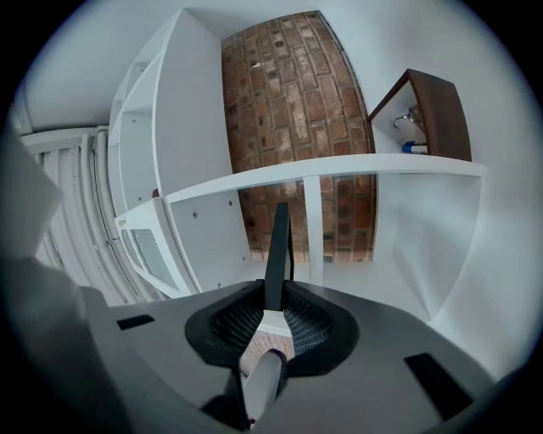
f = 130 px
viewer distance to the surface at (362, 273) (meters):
0.29
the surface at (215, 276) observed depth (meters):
0.28
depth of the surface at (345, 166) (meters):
0.10
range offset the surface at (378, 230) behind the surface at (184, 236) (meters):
0.08
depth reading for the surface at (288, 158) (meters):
0.39
